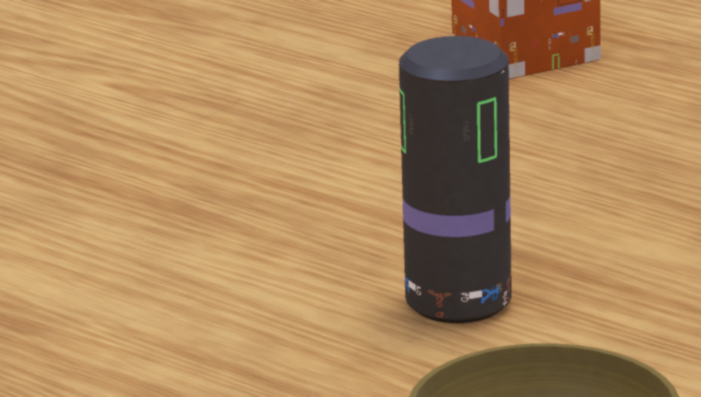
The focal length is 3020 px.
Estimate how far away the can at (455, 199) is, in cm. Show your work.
Physical size: about 14.0 cm
Edges: (453, 35), (457, 322)
Apparent size = sqrt((457 - 453)^2 + (322 - 35)^2) = 287 px
Depth = focal length * physical size / apparent size = 3020 * 14.0 / 287 = 147.3 cm
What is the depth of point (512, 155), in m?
1.68
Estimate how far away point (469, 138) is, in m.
1.44
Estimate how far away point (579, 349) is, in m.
1.37
